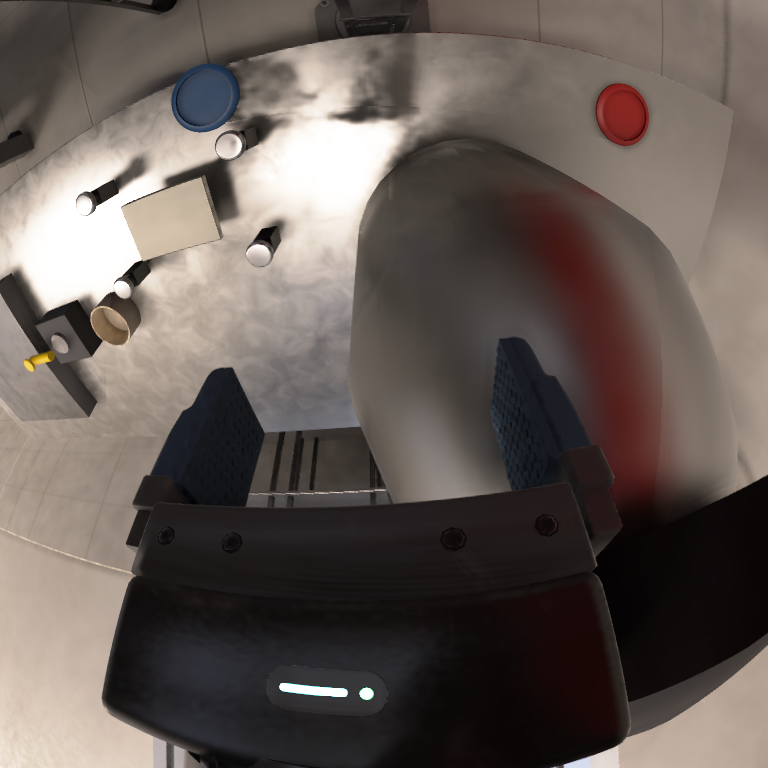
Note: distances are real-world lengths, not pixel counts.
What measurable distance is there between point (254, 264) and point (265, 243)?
3.6 centimetres

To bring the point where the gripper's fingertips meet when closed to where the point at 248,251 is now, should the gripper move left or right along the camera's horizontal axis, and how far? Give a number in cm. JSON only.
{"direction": "left", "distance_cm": 18.1}

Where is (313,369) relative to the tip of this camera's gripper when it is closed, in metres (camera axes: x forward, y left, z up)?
(0.583, 0.138, 0.033)

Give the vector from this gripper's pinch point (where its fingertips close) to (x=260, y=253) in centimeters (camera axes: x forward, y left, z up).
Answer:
(31.3, 16.4, 18.3)

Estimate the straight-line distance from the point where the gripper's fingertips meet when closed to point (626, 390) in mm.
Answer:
119

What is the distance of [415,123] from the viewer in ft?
1.270

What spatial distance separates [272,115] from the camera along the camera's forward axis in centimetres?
36.6

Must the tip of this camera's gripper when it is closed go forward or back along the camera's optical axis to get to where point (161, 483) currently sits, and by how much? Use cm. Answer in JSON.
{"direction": "back", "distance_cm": 5.0}

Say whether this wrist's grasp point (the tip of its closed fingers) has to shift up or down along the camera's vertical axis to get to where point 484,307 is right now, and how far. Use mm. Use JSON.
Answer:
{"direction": "up", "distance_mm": 45}

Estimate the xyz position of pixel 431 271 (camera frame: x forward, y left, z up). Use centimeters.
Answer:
(21.5, -3.0, 7.1)

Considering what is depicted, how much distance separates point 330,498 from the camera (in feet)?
3.186

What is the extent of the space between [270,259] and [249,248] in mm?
34

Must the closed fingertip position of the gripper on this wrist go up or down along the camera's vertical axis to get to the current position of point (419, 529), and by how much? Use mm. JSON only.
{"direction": "down", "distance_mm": 24}

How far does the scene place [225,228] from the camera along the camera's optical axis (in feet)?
1.589

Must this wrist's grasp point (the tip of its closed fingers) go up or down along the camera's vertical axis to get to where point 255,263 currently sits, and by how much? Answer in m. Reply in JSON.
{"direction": "up", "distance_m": 0.172}

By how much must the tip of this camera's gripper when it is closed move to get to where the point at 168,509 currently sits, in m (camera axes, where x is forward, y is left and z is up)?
(-0.063, 0.044, -0.026)

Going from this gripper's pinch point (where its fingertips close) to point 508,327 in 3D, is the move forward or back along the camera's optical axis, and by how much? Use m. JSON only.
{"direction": "forward", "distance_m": 0.043}

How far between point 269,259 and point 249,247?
0.033 m

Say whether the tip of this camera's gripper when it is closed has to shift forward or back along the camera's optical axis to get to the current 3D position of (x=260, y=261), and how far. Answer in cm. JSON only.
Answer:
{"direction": "forward", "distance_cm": 32.2}

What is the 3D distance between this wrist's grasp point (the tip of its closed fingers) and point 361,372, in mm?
140
